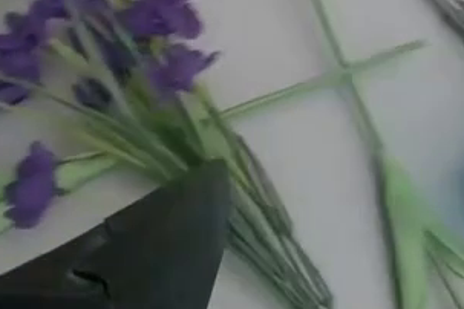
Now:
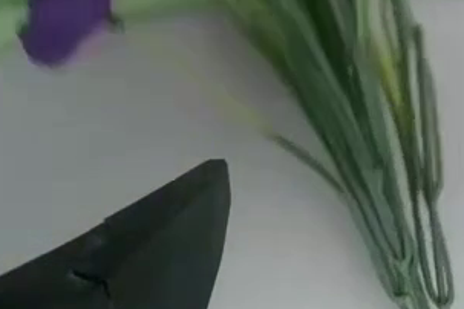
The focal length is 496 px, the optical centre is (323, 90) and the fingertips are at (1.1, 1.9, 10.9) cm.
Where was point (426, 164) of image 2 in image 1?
[276, 212]
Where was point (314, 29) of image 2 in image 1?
[181, 158]
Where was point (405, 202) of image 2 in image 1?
[274, 242]
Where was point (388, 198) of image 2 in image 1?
[261, 242]
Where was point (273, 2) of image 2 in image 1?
[152, 151]
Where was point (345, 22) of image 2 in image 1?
[199, 149]
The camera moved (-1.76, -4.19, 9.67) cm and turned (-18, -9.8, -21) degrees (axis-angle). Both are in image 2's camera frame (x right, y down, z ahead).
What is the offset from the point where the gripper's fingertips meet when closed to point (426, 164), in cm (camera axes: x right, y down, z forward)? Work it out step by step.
Same point in image 1: (276, 212)
Lens distortion: small
With the camera's turn undone = (276, 212) rotated by (18, 9.8, 21) degrees = (349, 48)
Shift in y = 48 - 164 = -116 px
Pixels from centre = 48 - 90 = -42 px
Depth = (focal length * move down - pixels from centre * move ahead) / shift = (496 * (-4.19) - (-42) * 9.67) / (-116) = (-2078.24 - (-406.14)) / (-116) = -1672.1 / (-116) = 14.4 cm
Right of the camera = (x - centre x) * depth / focal length = (426 - 323) * 14.4 / 496 = 3.0 cm
Down from the camera = (y - centre y) * depth / focal length = (164 - 90) * 14.4 / 496 = 2.1 cm
From the fingertips = (right, down, depth) - fingertips = (3.0, 2.1, 14.4) - (1.1, 1.9, 10.9) = (1.9, 0.2, 3.5) cm
Between the fingers? no
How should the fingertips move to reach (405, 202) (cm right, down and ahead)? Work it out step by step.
Same point in image 1: (274, 242)
Lens distortion: small
With the camera's turn undone = (274, 242) rotated by (18, 9.8, 21) degrees = (337, 73)
Shift in y = 73 - 202 = -129 px
Pixels from centre = 73 - 90 = -17 px
Depth = (focal length * move down - pixels from centre * move ahead) / shift = (496 * (-4.19) - (-17) * 9.67) / (-129) = (-2078.24 - (-164.39)) / (-129) = -1913.85 / (-129) = 14.8 cm
Right of the camera = (x - centre x) * depth / focal length = (405 - 323) * 14.8 / 496 = 2.4 cm
Down from the camera = (y - centre y) * depth / focal length = (202 - 90) * 14.8 / 496 = 3.3 cm
From the fingertips = (right, down, depth) - fingertips = (2.4, 3.3, 14.8) - (1.1, 1.9, 10.9) = (1.3, 1.4, 3.9) cm
Between the fingers? no
